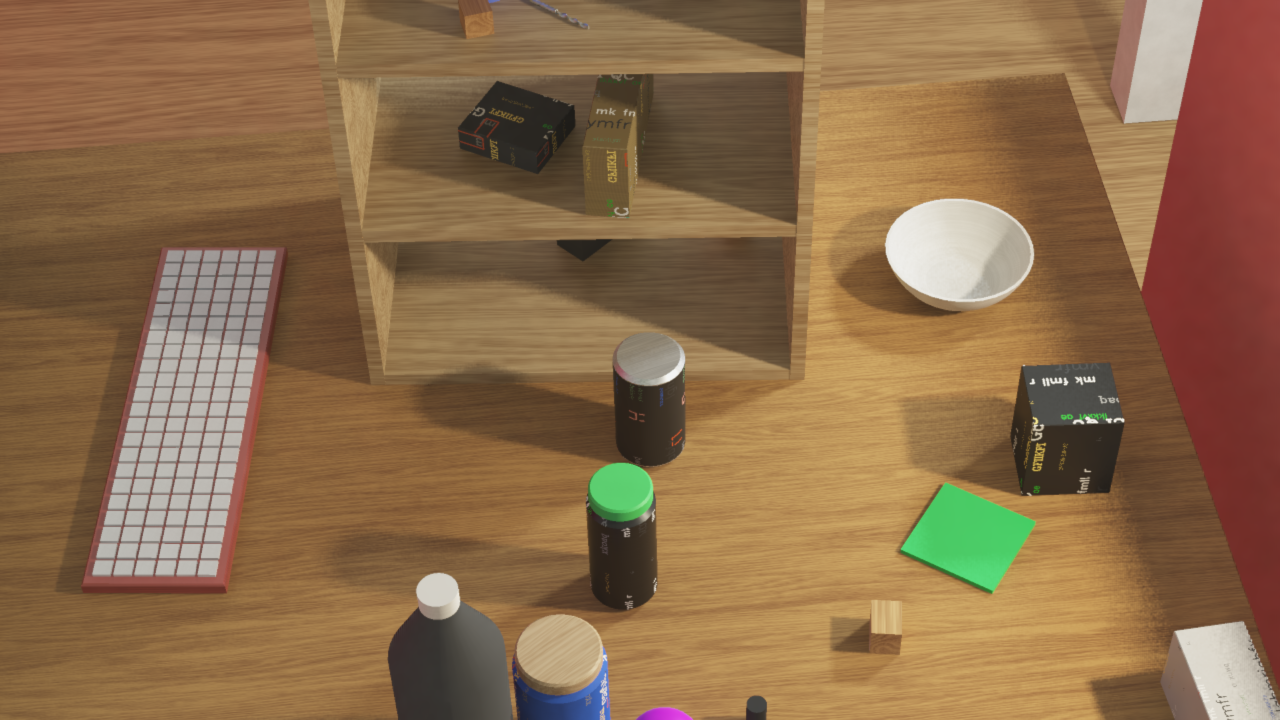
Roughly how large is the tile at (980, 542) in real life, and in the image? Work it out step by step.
Actual size ~ 9.0 cm
Edges: (923, 516), (1013, 557)
Apparent size = sqrt((1013 - 923)**2 + (557 - 516)**2) = 99 px
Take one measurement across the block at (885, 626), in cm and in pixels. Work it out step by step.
Actual size ~ 4.5 cm
Edges: (885, 653), (886, 601)
Apparent size = sqrt((886 - 885)**2 + (653 - 601)**2) = 52 px
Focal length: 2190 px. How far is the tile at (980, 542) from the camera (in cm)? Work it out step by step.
Distance = focal length * actual size / apparent size = 2190 * 9.0 / 99 = 199.1 cm
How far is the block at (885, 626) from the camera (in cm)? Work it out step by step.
Distance = focal length * actual size / apparent size = 2190 * 4.5 / 52 = 189.5 cm
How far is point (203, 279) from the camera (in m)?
2.22
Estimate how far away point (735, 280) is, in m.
2.21
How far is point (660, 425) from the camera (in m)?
2.01
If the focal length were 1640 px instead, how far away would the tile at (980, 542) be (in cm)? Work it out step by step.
Distance = focal length * actual size / apparent size = 1640 * 9.0 / 99 = 149.1 cm
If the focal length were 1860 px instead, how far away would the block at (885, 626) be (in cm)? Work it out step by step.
Distance = focal length * actual size / apparent size = 1860 * 4.5 / 52 = 161.0 cm
